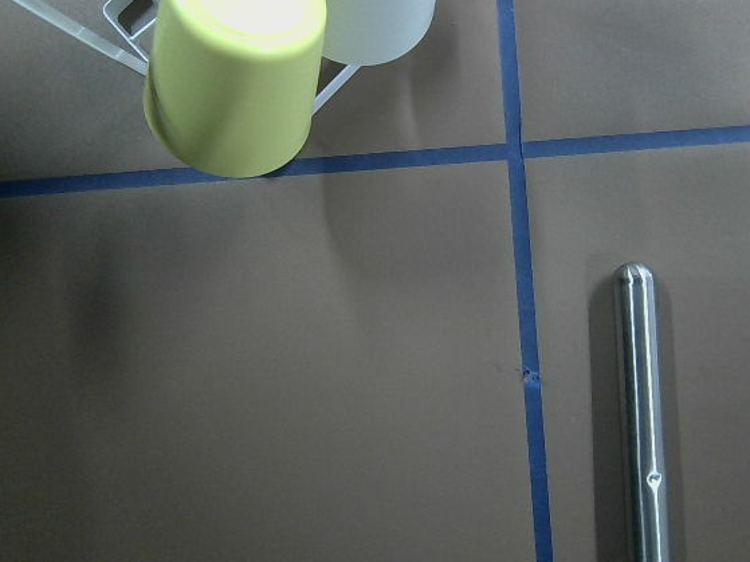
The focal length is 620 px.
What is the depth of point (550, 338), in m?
0.366
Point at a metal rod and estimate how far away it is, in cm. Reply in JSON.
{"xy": [633, 279], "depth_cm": 34.9}
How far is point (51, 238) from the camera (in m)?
0.377
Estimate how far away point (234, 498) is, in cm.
37.1
